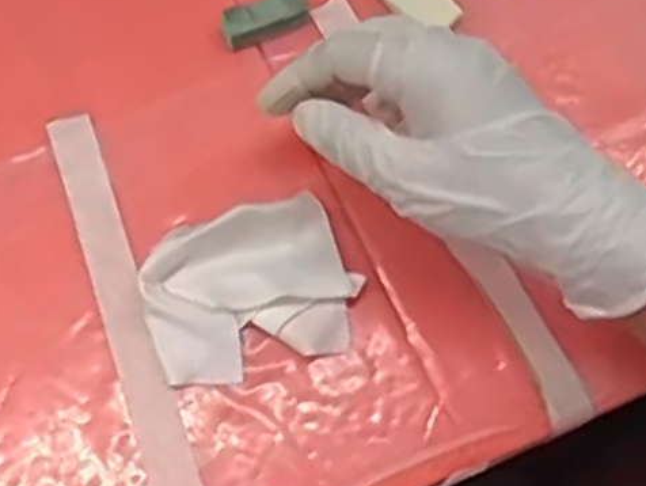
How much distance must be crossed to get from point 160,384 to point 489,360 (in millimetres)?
136

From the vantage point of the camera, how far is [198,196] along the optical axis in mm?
420

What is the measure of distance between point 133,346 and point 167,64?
0.452 ft

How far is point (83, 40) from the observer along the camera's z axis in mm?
444

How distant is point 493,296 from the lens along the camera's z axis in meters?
0.410

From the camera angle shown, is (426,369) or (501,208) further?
(426,369)

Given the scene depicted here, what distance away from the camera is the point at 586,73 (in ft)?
1.489

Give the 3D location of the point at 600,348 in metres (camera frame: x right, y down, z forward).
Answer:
(0.115, 0.044, 0.402)

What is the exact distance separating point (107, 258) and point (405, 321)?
0.426 ft

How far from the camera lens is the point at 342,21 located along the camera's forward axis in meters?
0.458

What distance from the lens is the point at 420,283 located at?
0.410 m

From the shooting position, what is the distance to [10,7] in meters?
0.447

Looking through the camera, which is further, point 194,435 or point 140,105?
point 140,105

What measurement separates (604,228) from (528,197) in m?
0.028

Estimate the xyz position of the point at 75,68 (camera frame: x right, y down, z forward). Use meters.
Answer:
(-0.116, -0.082, 0.437)

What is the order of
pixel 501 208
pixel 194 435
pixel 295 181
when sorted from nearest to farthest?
1. pixel 501 208
2. pixel 194 435
3. pixel 295 181

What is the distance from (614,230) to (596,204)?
1.1cm

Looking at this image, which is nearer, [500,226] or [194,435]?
[500,226]

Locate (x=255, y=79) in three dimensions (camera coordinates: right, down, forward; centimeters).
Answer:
(-3.2, -7.7, 44.3)

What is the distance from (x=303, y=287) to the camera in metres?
0.396

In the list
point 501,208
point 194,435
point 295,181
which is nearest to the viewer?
point 501,208

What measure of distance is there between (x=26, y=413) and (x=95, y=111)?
139 millimetres

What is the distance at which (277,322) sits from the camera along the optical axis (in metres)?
0.389
